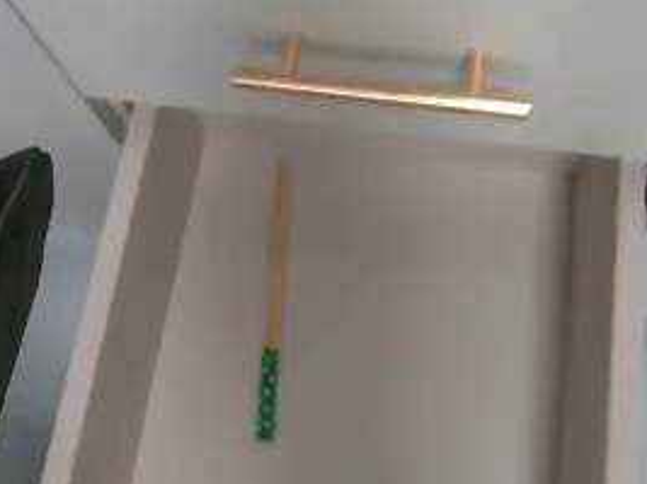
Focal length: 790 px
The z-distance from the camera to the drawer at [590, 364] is 21.4 in.
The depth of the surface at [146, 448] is 24.7 in.
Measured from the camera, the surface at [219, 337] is 25.5 in away.
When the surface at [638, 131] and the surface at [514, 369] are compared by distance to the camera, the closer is the surface at [638, 131].
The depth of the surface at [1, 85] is 18.7 in.
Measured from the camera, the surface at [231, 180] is 25.9 in away.
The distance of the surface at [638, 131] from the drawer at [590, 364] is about 7.9 in.
